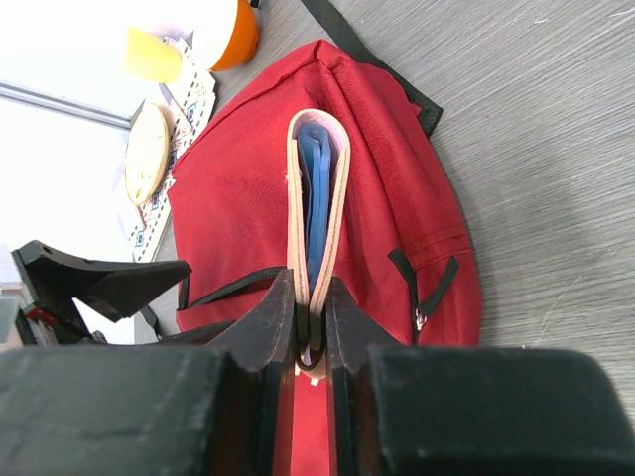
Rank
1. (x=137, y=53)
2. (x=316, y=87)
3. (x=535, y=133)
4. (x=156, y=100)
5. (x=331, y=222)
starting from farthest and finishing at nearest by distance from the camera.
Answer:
(x=156, y=100)
(x=137, y=53)
(x=316, y=87)
(x=535, y=133)
(x=331, y=222)

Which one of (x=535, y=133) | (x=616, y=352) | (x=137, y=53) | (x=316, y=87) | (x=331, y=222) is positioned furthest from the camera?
(x=137, y=53)

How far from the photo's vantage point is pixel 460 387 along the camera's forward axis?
0.107 ft

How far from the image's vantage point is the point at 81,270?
271mm

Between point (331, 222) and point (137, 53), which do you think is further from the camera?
point (137, 53)

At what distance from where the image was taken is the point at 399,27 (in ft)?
1.176

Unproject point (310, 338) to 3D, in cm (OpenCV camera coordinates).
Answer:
(-0.3, 3.1, 12.1)

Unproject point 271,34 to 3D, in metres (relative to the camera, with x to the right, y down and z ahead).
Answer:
(-0.063, -0.267, 0.507)

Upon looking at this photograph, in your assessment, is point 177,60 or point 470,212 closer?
point 470,212

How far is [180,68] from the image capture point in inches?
28.22

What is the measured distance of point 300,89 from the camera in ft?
1.011

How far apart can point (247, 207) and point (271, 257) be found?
0.055 m

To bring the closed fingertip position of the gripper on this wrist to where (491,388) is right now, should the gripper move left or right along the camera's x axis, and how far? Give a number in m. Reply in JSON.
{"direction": "right", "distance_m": 0.017}

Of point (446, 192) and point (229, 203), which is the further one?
point (229, 203)

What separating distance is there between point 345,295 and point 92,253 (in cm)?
87.6

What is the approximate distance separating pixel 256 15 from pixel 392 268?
444 millimetres

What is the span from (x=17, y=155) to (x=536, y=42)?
0.933 meters

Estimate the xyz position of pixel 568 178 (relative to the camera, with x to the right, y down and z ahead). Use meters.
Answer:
(0.162, -0.039, 0.250)

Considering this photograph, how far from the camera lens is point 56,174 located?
2.728ft

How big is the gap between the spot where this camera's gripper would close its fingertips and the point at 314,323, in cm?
3.2

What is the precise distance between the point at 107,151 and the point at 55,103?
140 mm

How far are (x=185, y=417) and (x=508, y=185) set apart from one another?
0.290m

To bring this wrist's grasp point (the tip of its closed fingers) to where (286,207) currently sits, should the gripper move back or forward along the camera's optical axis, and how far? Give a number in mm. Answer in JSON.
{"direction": "forward", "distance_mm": 150}

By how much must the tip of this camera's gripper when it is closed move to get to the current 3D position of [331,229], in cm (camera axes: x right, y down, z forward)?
(0.7, -2.0, -2.6)

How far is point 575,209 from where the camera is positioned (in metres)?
0.246

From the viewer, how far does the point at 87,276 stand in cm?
27.7

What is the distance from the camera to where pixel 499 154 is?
11.16 inches
